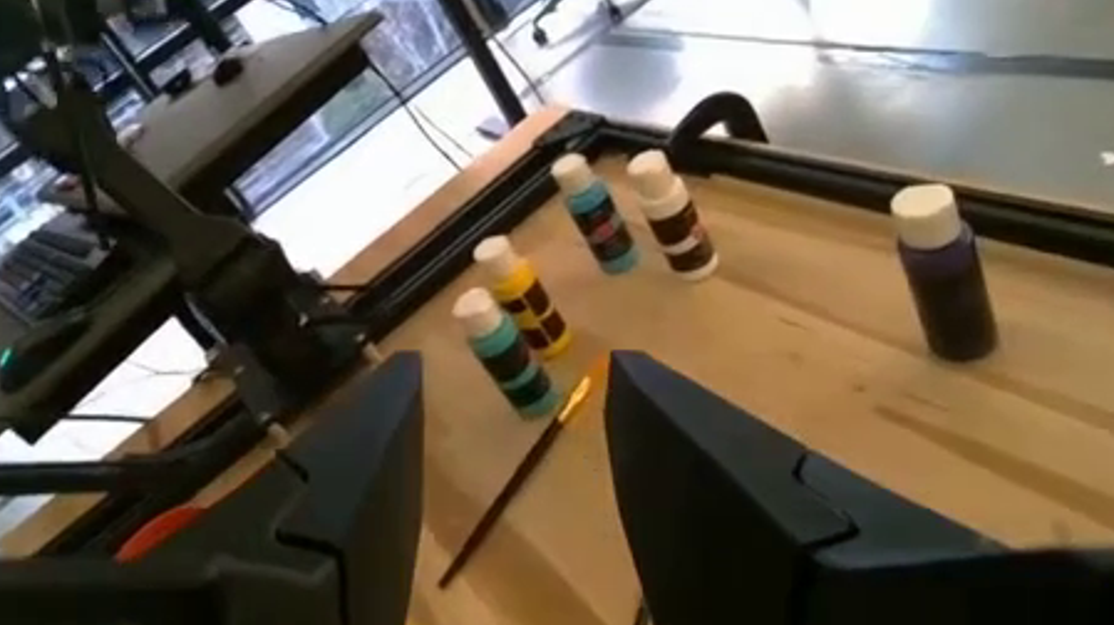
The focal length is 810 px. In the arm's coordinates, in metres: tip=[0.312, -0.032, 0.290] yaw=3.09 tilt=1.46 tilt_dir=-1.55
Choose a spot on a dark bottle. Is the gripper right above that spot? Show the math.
Dark bottle: at (939, 251)
Spot straight below the gripper: below the picture
Error right in the picture ≈ 0.127 m
Error up in the picture ≈ 0.252 m
Picture right, in the arm's axes = (cos(yaw), sin(yaw)) = (cos(3.09), sin(3.09)) = (-0.999, 0.052)
Picture up, in the arm's axes = (-sin(yaw), cos(yaw)) = (-0.052, -0.999)
Move = error right × picture right + error up × picture up = 0.127 × (-0.999, 0.052) + 0.252 × (-0.052, -0.999) = (-0.140, -0.245) m
New position = tip + move = (0.312, -0.032) + (-0.140, -0.245) = (0.172, -0.277) m
Length of the move = √((-0.140)² + (-0.245)²) = 0.282 m
Lined up (within 0.02 m)? 0.282 ≥ 0.02, so no
